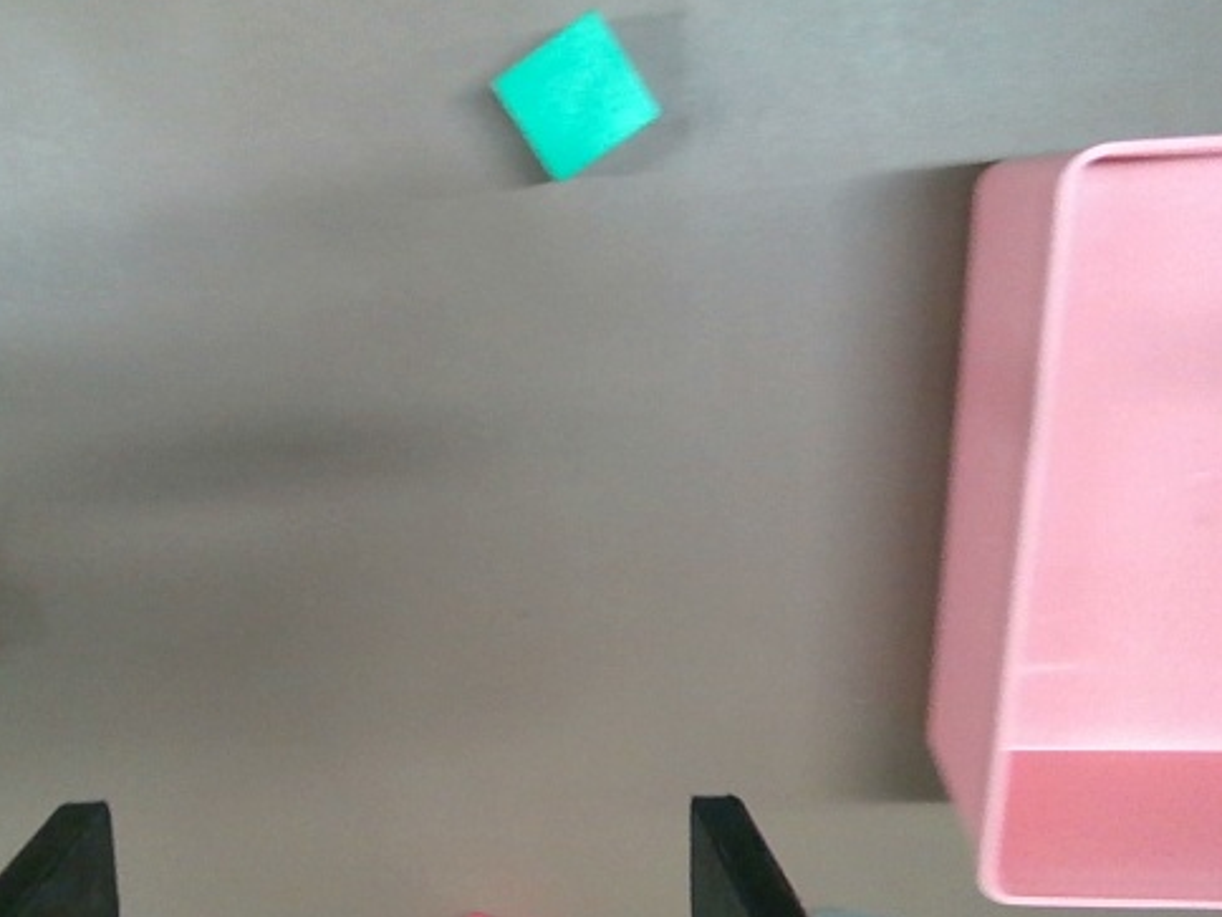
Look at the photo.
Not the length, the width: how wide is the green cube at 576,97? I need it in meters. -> Around 0.05 m, I'd say.
